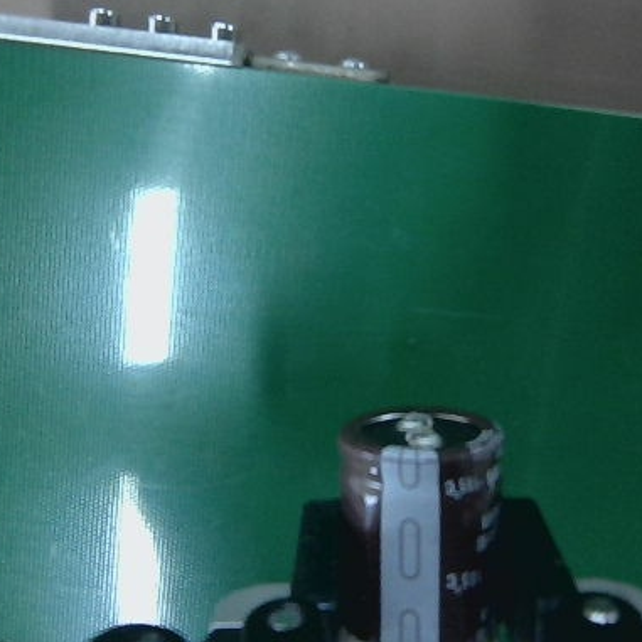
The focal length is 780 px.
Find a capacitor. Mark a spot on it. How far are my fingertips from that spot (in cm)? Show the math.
Where the fingertips would meet: pixel (417, 548), depth ≈ 16.0 cm
Capacitor: pixel (422, 469), depth ≈ 12.9 cm
Ahead = object depth - fingertip depth = 12.9 - 16.0 = -3.1 cm
Right of the fingertips ≈ -0.2 cm
Down from the fingertips ≈ -2.5 cm
Straight-line distance = √(ahead² + right² + down²) = √((-3.1)² + (-0.2)² + (-2.5)²) = 4.0 cm
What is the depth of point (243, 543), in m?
0.200
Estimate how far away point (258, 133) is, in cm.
18.6
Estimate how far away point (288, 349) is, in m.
0.194
